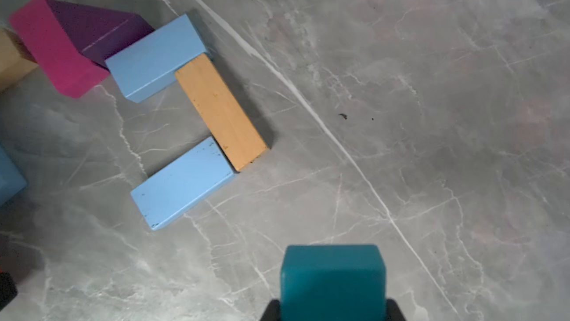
Question: length the scuffed light blue rectangular block located at (142,67) please
A: 0.104 meters
B: 0.036 meters
C: 0.062 meters
D: 0.022 meters
Answer: C

Question: What's the camera's distance to the scuffed light blue rectangular block located at (142,67)?
A: 0.199 meters
B: 0.408 meters
Answer: A

